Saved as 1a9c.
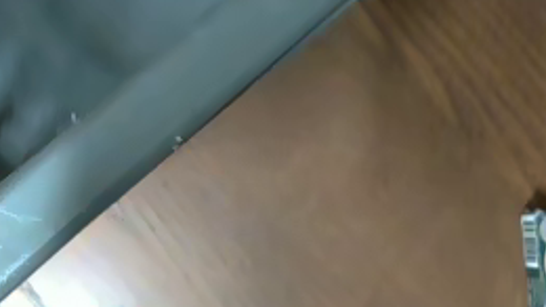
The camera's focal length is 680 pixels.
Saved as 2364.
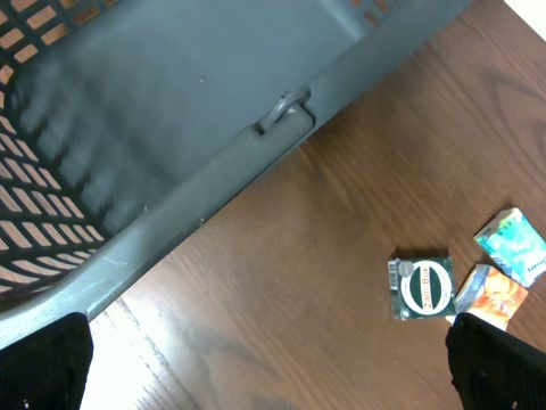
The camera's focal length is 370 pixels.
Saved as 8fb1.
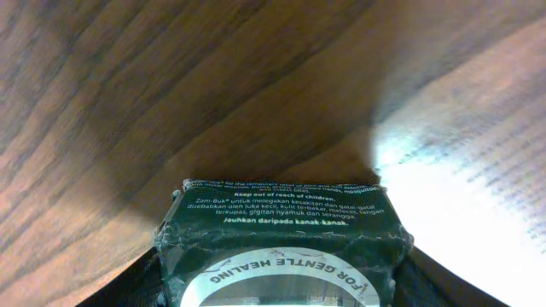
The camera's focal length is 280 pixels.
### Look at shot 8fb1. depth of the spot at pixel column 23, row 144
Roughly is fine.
9 cm

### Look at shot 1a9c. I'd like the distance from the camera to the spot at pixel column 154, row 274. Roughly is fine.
39 cm

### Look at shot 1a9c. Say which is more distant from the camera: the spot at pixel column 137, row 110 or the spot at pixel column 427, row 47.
the spot at pixel column 427, row 47

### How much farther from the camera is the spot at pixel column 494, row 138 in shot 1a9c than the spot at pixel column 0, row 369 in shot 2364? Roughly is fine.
34 cm

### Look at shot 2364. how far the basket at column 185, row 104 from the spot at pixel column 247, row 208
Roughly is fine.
13 cm

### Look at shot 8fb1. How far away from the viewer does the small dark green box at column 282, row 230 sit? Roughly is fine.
6 cm

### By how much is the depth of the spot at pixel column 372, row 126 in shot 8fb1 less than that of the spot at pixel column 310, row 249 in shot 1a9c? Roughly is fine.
32 cm

